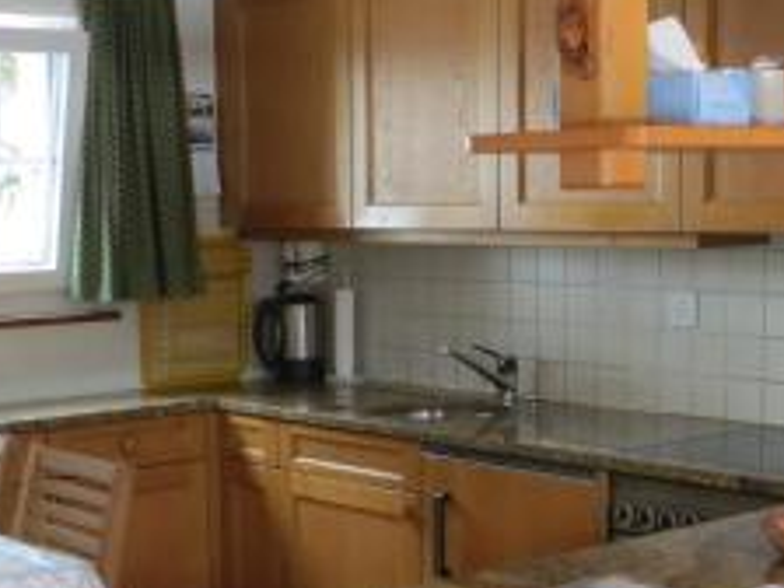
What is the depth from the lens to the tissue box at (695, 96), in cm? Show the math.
Edge pixels: (648, 96), (753, 96)
Actual size parallel to the image plane ≈ 13.9 cm
Size in pixels = 753 - 648 = 105 px
Focal length ≈ 1640 px
Distance from the camera = focal length · actual size / size in pixels = 1640 · 13.9 / 105 = 217.1 cm
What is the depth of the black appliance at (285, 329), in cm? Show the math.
Edge pixels: (288, 287), (288, 383)
Actual size parallel to the image plane ≈ 30.7 cm
Size in pixels = 383 - 287 = 96 px
Distance from the camera = focal length · actual size / size in pixels = 1640 · 30.7 / 96 = 524.5 cm
